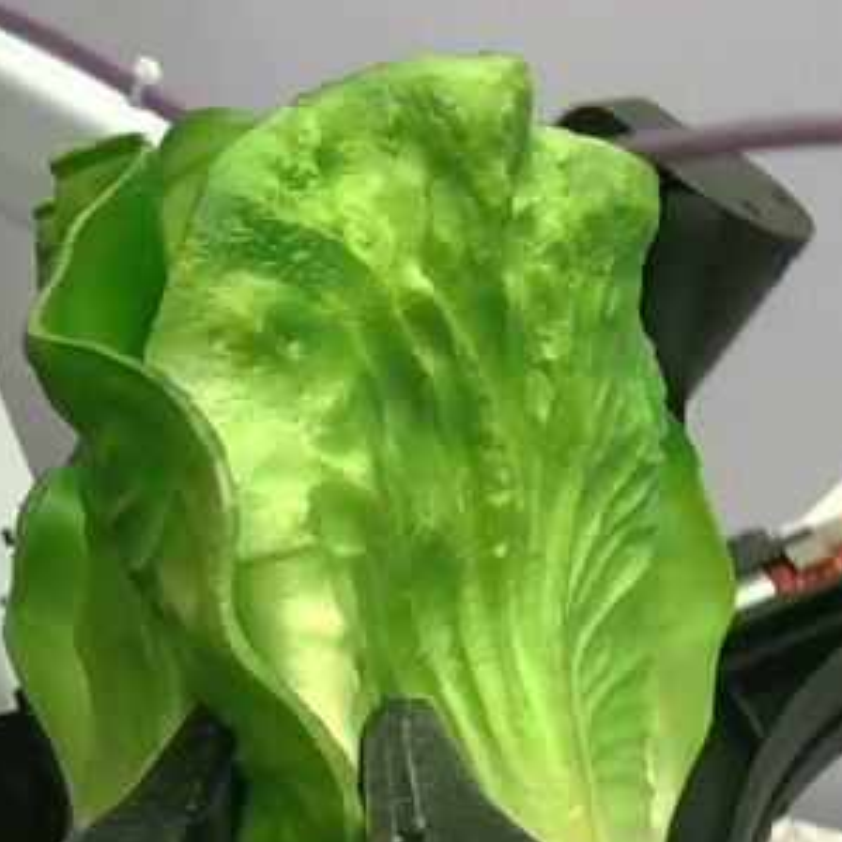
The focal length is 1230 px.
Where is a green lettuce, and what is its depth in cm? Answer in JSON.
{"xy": [370, 513], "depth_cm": 13.1}
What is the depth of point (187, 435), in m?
0.123
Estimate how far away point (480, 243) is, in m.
0.148
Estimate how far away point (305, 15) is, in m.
0.650
